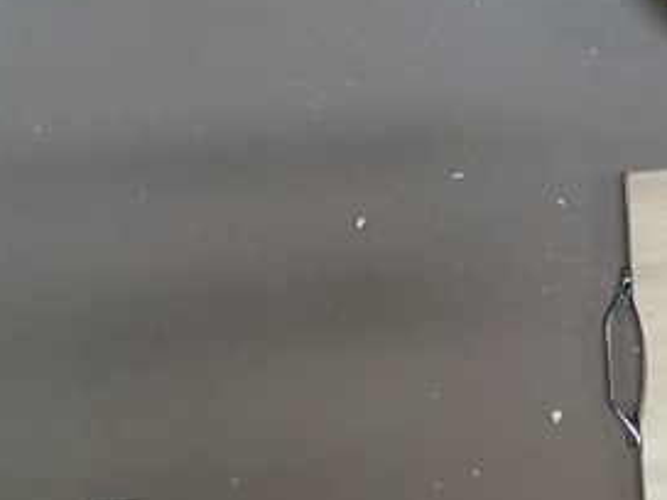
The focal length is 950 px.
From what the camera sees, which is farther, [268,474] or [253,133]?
[268,474]

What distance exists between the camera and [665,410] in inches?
22.42

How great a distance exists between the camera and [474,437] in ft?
1.989

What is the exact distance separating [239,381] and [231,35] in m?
0.216

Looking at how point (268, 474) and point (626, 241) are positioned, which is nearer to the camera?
point (626, 241)

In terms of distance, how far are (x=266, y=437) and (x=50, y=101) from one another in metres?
0.247

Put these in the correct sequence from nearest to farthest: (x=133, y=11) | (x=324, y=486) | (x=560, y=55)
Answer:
(x=560, y=55) < (x=133, y=11) < (x=324, y=486)

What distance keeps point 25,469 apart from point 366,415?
0.226 meters

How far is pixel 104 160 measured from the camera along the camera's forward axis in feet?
1.980

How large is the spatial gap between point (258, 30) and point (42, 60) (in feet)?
0.434

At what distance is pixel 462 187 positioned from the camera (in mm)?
569

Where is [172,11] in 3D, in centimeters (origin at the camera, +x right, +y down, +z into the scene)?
(-9.4, -14.2, 57.4)

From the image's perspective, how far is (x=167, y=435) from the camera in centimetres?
64.1

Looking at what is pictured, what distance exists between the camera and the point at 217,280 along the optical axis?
610 mm

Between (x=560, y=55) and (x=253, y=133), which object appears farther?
(x=253, y=133)

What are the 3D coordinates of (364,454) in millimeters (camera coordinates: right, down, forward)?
(21, 130, 622)

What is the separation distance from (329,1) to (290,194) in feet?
0.391

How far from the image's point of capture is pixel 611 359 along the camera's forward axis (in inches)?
22.62

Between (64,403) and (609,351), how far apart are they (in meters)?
0.347

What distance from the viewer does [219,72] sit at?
57.8cm

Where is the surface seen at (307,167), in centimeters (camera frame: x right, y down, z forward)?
(-1.4, -5.0, 58.3)

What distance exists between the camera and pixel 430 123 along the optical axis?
1.847 feet

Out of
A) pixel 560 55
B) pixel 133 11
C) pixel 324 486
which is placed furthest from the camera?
pixel 324 486
